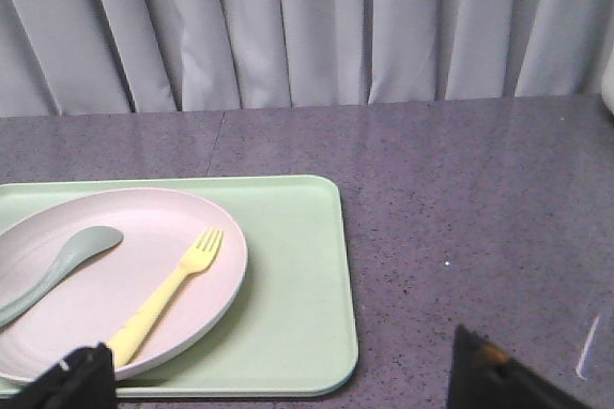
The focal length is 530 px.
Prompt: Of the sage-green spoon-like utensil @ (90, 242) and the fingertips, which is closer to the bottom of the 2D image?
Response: the fingertips

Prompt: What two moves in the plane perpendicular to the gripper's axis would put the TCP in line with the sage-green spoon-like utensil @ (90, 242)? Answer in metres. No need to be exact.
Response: 0.16 to the left; 0.09 down

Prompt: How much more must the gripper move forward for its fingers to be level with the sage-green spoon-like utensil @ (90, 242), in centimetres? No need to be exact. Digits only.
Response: 33

